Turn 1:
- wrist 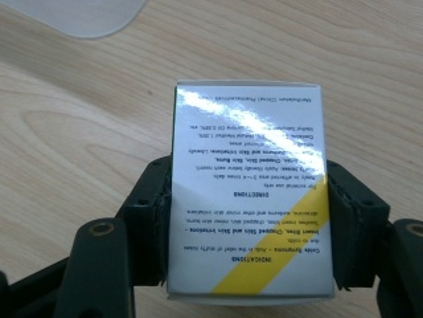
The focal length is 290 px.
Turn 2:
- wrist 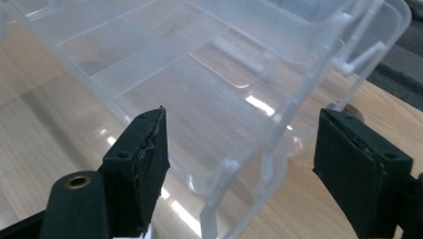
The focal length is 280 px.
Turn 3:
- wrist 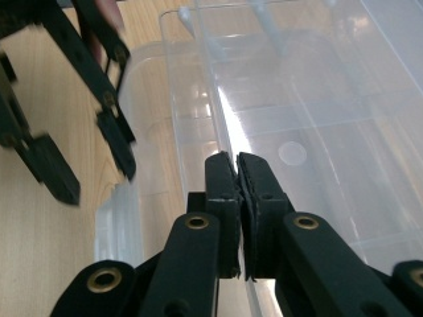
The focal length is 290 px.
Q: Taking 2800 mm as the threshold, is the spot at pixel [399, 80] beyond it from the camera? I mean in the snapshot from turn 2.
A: no
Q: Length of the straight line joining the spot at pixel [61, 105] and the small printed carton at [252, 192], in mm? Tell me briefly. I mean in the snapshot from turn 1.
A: Somewhere around 118 mm.
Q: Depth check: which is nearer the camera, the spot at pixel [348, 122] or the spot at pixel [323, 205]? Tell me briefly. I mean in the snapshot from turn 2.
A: The nearer one is the spot at pixel [348, 122].
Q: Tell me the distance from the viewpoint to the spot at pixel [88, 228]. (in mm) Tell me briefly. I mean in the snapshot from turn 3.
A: I'd estimate 273 mm.
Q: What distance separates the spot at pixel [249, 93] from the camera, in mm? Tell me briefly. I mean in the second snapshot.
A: The camera is 348 mm from the spot at pixel [249, 93].
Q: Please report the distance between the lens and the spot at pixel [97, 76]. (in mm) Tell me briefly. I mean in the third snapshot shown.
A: Depth: 143 mm.
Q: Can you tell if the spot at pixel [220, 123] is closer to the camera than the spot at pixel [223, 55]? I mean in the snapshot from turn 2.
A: yes
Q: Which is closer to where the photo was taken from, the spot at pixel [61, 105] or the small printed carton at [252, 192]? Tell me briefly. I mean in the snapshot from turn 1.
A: Looks like the small printed carton at [252, 192].
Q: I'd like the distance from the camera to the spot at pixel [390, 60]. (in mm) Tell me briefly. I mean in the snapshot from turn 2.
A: I'd estimate 1291 mm.
